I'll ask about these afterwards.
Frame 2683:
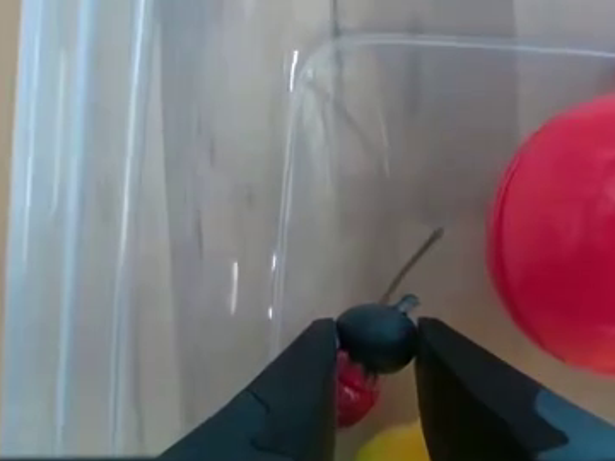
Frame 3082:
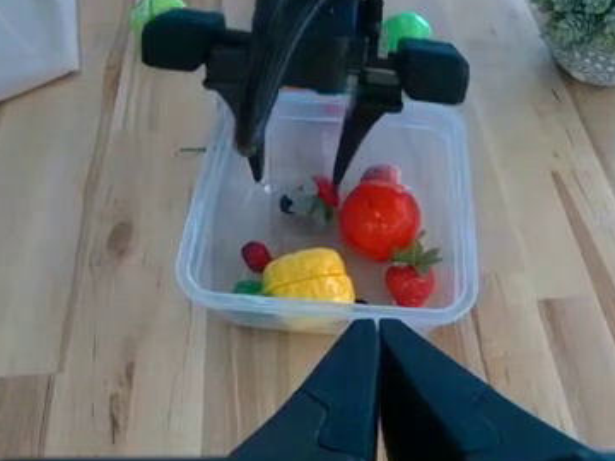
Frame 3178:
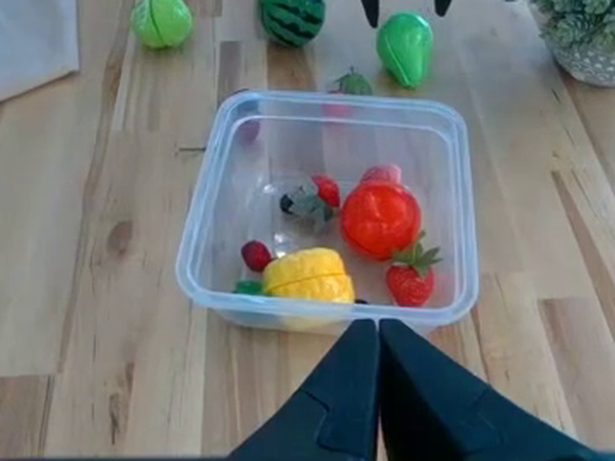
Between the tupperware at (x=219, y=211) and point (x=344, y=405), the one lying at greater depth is the tupperware at (x=219, y=211).
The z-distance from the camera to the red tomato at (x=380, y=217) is 36.3 cm.
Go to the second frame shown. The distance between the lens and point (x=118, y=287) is 38.1 cm.
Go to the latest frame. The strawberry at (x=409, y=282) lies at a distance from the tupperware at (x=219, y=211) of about 13.2 cm.
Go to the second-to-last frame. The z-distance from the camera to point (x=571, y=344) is 34.9 cm.
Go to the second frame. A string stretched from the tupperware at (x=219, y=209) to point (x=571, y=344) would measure 24.6 cm.
